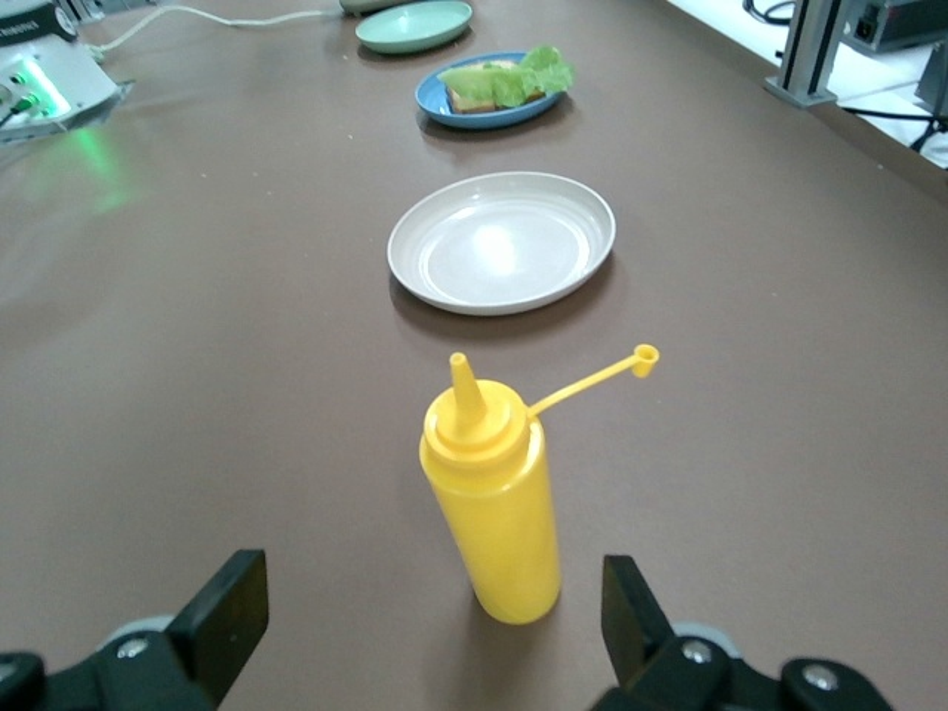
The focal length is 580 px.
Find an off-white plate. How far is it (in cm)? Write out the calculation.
Position in the image: (498, 243)
Endpoints: (388, 243), (612, 243)
Size in pixels = 612 − 388 = 224 px
Actual size ≈ 19.6 cm
Distance from the camera = focal length × actual size ÷ size in pixels = 580 × 19.6 ÷ 224 = 50.8 cm
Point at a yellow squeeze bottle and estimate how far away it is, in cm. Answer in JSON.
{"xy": [482, 451], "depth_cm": 19.8}
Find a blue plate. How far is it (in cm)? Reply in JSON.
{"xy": [433, 92], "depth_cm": 74.5}
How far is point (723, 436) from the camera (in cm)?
35.8
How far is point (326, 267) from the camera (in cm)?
54.6
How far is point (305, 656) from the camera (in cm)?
30.3
